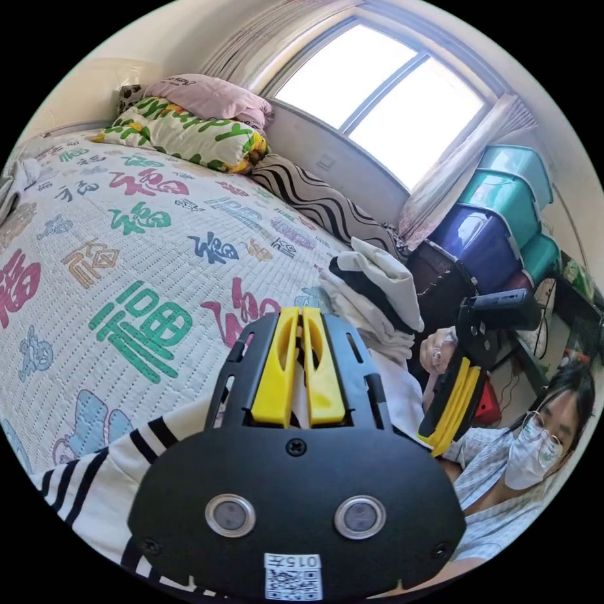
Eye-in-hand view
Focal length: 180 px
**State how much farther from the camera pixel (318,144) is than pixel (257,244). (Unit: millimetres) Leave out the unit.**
602

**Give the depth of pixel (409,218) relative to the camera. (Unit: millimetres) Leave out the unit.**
1047

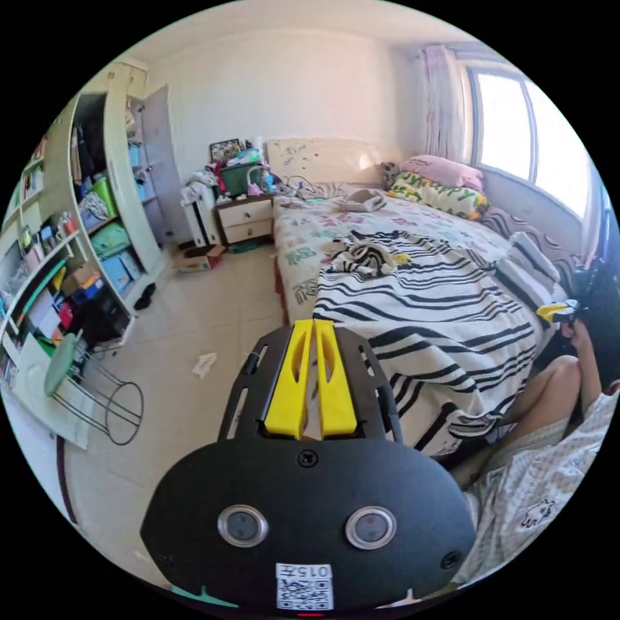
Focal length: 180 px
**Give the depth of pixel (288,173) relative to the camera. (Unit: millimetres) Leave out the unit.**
1683

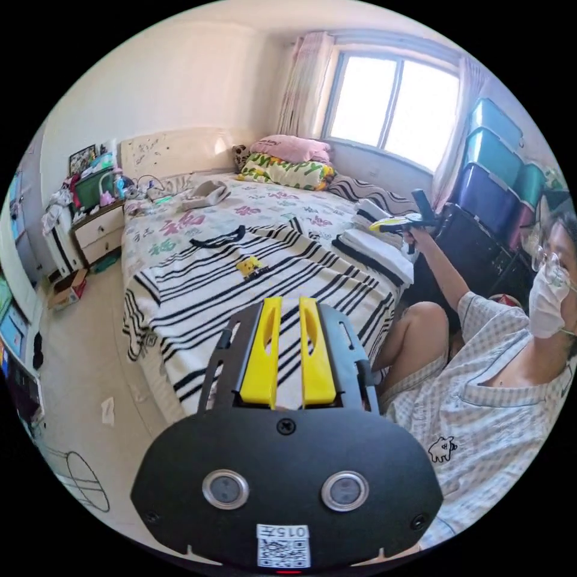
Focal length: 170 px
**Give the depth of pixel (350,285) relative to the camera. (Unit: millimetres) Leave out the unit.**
464

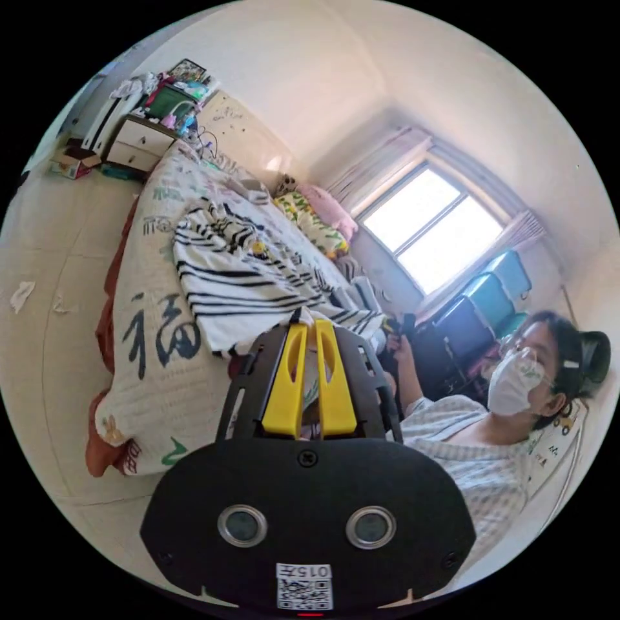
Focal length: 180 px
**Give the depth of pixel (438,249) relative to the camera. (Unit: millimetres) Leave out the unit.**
1878

